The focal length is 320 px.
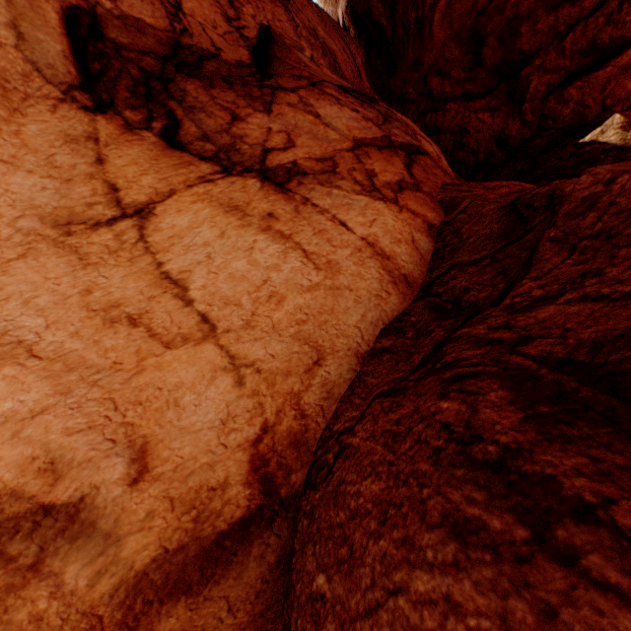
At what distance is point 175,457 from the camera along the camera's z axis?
2814mm

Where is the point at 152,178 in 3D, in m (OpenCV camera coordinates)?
(-1.86, -1.56, 3.59)

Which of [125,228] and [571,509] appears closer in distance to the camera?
[571,509]

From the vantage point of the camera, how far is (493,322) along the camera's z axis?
231cm

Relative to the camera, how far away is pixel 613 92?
9.34 meters

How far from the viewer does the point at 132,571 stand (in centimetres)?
266

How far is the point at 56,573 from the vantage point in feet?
8.41

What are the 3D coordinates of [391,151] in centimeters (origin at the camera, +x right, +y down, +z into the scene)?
(123, -263, 506)

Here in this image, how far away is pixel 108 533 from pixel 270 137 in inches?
189

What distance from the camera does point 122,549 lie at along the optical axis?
2.65 m

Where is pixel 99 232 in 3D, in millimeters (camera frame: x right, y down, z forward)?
(-2212, -851, 3225)

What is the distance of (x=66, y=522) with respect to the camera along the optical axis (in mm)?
2568

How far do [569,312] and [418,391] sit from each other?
107 centimetres

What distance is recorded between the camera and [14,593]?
101 inches

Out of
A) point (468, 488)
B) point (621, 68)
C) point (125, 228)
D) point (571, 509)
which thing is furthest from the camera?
point (621, 68)

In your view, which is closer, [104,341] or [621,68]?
[104,341]

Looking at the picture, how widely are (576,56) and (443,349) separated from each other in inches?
481

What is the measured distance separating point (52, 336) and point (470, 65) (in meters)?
13.9

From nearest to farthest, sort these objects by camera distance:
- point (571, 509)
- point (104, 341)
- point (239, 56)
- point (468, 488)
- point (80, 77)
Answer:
point (571, 509)
point (468, 488)
point (104, 341)
point (80, 77)
point (239, 56)

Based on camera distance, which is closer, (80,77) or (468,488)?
(468,488)

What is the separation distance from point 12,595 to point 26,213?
3.36 m

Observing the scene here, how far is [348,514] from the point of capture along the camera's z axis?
7.13 feet

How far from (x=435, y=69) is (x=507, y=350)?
13292 mm
